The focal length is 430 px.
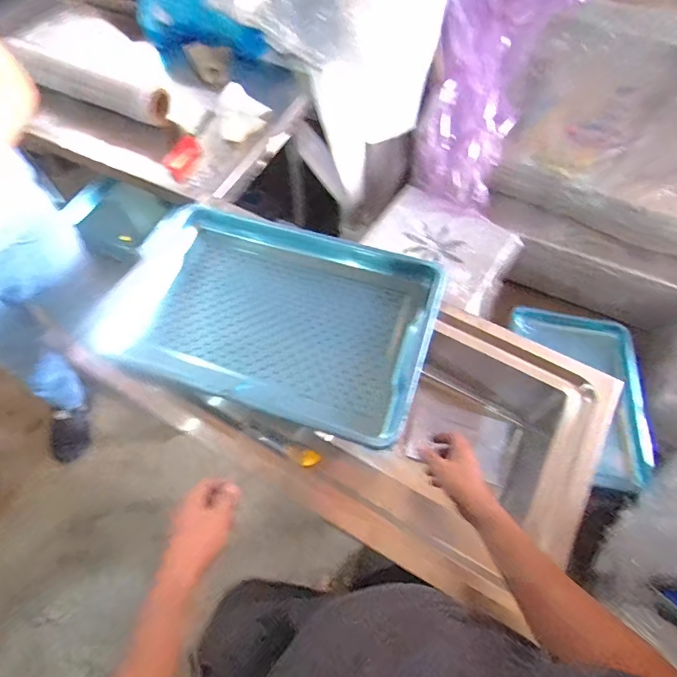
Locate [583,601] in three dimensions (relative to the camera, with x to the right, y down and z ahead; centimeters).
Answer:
(27.2, 29.3, 48.0)

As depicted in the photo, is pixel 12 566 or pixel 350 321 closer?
pixel 350 321

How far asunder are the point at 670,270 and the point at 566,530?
1.18 metres

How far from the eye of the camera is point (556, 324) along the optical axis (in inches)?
59.81

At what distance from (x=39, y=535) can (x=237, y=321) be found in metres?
1.12

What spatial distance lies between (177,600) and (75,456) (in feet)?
4.25

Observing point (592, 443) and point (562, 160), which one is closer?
point (592, 443)

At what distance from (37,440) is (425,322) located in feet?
4.60

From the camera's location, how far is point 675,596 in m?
0.90

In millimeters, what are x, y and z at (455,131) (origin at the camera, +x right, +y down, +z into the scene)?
(369, -653, 1360)

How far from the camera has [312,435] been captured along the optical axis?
79.0 cm

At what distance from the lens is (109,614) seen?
1.29m

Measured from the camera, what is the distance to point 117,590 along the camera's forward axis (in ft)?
4.35

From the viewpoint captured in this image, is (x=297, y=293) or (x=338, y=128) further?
(x=338, y=128)

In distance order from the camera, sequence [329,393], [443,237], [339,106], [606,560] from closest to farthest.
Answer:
1. [329,393]
2. [606,560]
3. [339,106]
4. [443,237]

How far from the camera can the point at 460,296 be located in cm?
126.7

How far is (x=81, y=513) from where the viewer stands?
1.43 metres

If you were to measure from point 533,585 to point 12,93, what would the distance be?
114.1 cm

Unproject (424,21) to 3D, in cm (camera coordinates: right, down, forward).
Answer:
(19.7, -72.5, 98.5)

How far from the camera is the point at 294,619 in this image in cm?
52.2

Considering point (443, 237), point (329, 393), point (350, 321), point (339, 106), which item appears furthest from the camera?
point (443, 237)

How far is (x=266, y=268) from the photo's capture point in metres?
0.95

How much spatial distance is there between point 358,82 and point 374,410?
866mm
